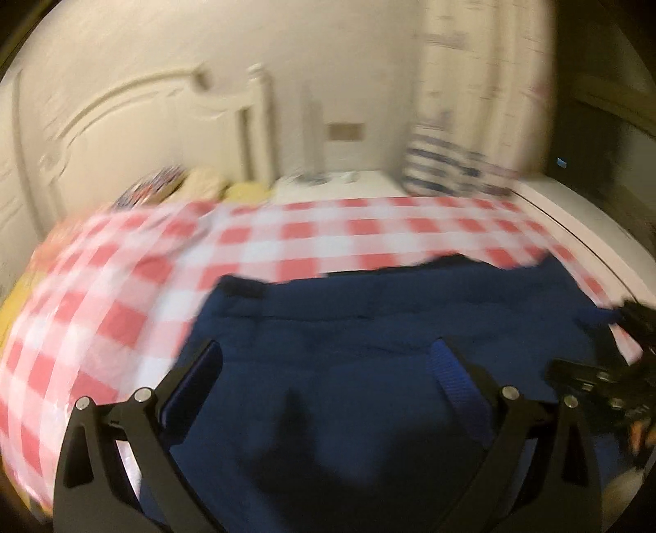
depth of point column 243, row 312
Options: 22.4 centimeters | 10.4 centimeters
22.4 centimeters
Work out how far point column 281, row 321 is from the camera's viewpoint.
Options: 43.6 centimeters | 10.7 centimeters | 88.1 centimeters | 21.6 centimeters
21.6 centimeters
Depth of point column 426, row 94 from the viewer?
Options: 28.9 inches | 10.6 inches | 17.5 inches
28.9 inches
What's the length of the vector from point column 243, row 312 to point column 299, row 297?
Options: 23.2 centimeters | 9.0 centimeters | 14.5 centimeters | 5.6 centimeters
5.6 centimeters
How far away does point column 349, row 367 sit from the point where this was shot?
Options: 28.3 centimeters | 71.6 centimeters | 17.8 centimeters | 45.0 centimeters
17.8 centimeters
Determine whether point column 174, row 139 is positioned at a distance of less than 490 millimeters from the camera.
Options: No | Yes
No
